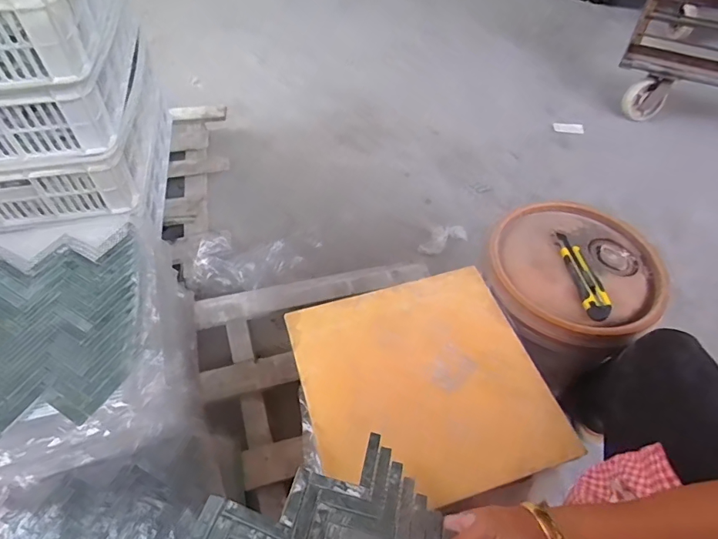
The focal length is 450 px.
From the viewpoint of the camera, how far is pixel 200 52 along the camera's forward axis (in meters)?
1.797

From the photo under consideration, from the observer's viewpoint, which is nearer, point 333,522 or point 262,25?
point 333,522

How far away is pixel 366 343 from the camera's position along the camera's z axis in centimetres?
65.5

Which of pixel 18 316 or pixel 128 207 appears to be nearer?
pixel 18 316

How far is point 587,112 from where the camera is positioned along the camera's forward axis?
1748mm

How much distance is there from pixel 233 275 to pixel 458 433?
68.7cm

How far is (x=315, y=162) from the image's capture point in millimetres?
1440

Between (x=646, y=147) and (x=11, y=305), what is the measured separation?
5.915 ft

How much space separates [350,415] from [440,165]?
1034 millimetres

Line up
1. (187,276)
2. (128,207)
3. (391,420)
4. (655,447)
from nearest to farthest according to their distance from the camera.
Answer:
(655,447) < (391,420) < (128,207) < (187,276)

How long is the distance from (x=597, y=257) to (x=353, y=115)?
1.044 meters

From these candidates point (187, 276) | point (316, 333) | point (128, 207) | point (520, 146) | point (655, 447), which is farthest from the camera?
point (520, 146)

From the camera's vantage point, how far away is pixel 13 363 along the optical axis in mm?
576

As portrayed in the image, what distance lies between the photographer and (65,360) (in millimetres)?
579

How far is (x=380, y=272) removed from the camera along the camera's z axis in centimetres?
106.7

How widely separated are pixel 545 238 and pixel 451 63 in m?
1.345

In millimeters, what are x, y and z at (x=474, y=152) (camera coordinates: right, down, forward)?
(390, -398, 1529)

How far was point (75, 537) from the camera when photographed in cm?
65.5

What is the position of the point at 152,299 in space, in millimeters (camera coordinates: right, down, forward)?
(-302, 44, 659)

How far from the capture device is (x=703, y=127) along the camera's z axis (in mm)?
1510

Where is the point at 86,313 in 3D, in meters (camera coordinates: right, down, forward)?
(-0.374, 0.061, 0.620)

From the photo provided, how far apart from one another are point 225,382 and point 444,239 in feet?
2.204

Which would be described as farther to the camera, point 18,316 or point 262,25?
point 262,25
